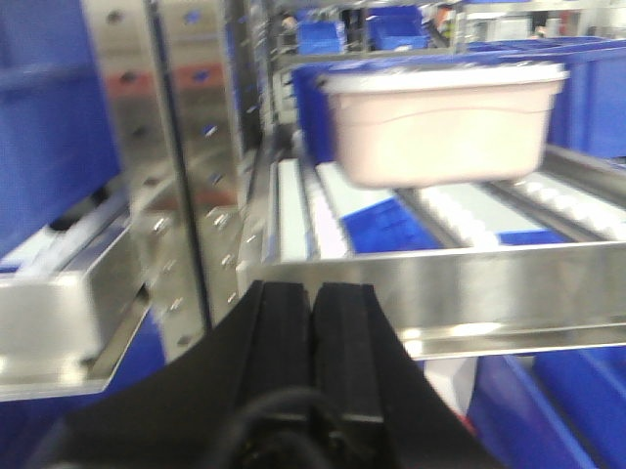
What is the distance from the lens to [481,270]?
0.382 m

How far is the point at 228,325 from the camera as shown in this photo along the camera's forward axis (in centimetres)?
9.3

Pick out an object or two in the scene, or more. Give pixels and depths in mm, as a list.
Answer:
- shelf rail (509, 283): 388 mm
- white bin (440, 121): 647 mm

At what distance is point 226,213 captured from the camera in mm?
497

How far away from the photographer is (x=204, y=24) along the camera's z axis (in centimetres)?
41.2

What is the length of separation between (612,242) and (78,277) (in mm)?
434

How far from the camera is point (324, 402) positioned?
0.072m

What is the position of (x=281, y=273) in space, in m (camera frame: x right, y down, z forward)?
(-0.017, 0.051, 0.404)

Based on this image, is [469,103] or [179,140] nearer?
[179,140]

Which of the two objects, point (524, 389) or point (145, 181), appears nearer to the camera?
point (145, 181)

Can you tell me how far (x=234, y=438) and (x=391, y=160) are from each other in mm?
624

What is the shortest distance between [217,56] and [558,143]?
0.652 metres

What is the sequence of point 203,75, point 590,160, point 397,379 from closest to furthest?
point 397,379
point 203,75
point 590,160

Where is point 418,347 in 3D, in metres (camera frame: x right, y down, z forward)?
(0.096, 0.111, 0.398)

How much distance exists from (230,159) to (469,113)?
0.356m

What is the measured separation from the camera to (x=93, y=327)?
40.8 centimetres

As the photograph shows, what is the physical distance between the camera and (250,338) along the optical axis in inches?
3.45

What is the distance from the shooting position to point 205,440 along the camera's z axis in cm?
6.0
